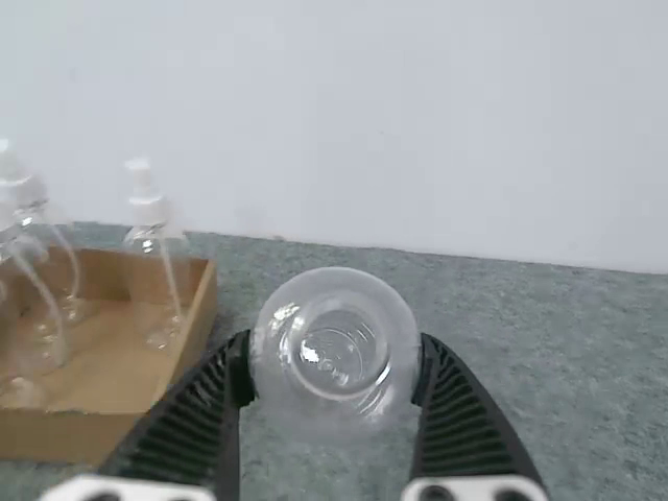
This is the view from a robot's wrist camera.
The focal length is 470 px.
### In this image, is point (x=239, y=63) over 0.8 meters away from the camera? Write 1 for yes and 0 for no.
0

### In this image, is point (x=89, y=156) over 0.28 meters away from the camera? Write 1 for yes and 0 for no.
1

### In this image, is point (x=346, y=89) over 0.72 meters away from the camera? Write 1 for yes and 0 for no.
0

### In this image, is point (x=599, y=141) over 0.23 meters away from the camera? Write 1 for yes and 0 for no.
1

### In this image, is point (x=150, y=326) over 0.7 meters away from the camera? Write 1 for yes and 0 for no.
0

